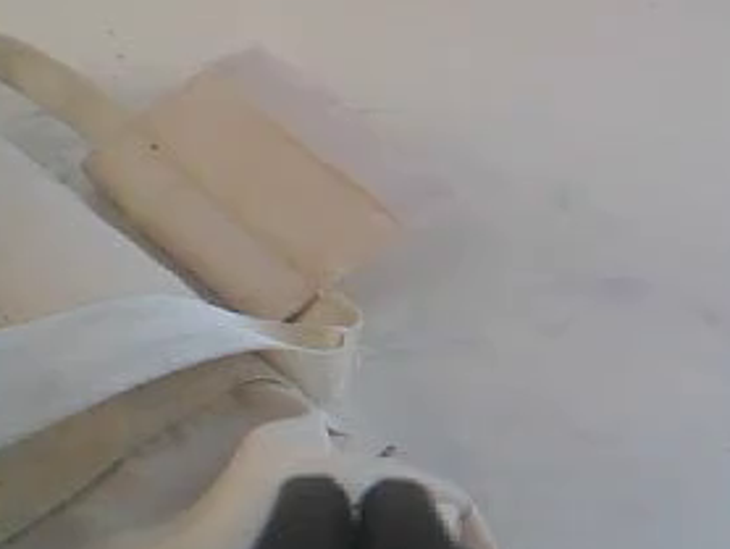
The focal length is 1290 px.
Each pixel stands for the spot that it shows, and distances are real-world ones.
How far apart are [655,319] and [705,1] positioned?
9.34 inches

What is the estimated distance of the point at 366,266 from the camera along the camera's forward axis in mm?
415

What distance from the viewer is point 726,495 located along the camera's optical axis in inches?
13.56

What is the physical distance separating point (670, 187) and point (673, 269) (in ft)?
0.164

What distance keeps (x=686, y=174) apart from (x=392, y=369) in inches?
6.10

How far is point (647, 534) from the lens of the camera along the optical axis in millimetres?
332

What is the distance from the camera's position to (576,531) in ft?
1.086

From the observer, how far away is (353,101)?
1.645 feet

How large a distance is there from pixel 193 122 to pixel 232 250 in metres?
0.065

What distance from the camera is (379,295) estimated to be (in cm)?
40.5

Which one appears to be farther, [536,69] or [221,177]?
[536,69]

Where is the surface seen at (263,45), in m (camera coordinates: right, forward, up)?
(-0.042, 0.530, 0.094)

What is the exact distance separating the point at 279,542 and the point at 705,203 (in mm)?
376

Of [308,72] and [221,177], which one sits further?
[308,72]

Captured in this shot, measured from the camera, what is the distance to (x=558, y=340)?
392mm

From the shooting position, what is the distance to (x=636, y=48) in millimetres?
545

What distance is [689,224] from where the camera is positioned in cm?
44.3

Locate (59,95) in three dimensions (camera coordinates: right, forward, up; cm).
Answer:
(-10.7, 45.0, 6.3)

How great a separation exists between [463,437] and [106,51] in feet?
0.836

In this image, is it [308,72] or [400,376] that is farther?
[308,72]

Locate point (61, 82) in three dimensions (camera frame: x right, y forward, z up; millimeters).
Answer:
(-108, 455, 68)
